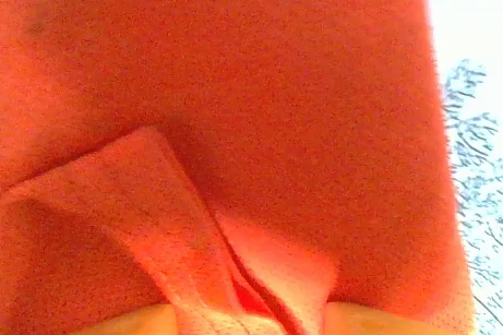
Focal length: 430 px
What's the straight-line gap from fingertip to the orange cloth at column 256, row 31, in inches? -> 2.4 inches
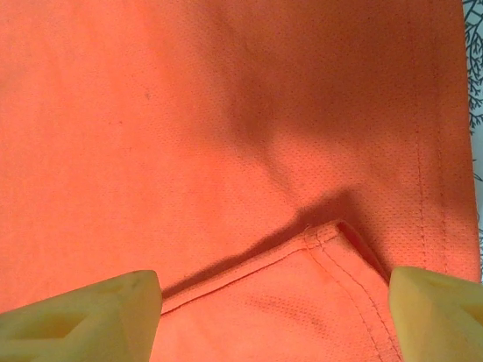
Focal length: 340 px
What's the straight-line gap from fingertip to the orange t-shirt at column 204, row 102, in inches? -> 3.3 inches
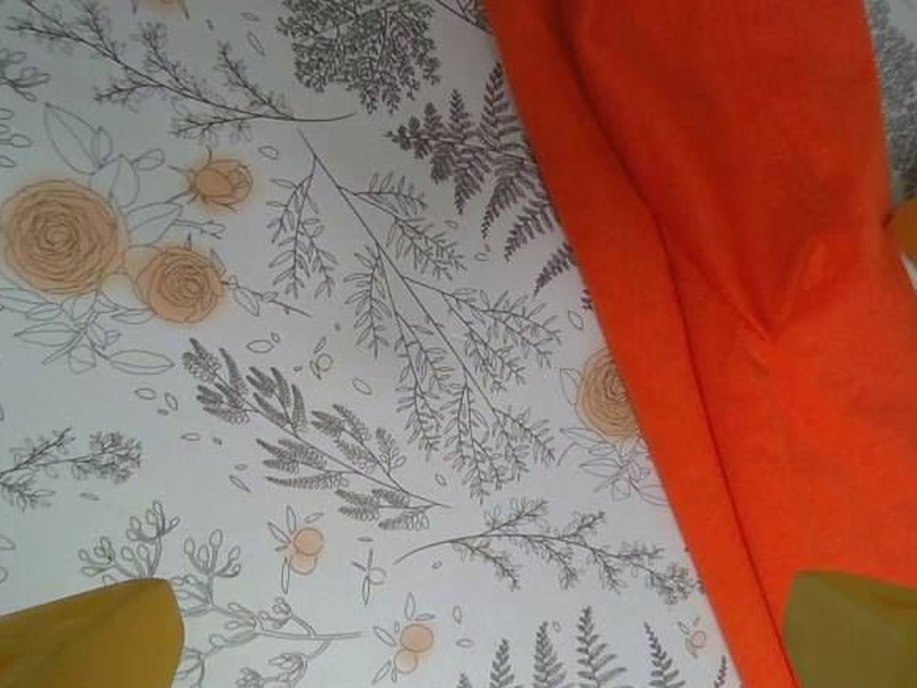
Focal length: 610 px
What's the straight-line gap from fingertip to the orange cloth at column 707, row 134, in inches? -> 8.8 inches
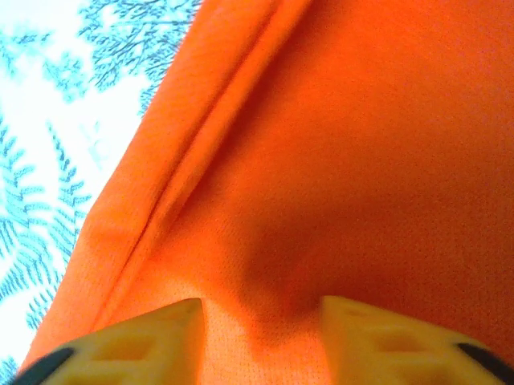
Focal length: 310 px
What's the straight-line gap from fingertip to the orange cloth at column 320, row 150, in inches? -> 2.0 inches
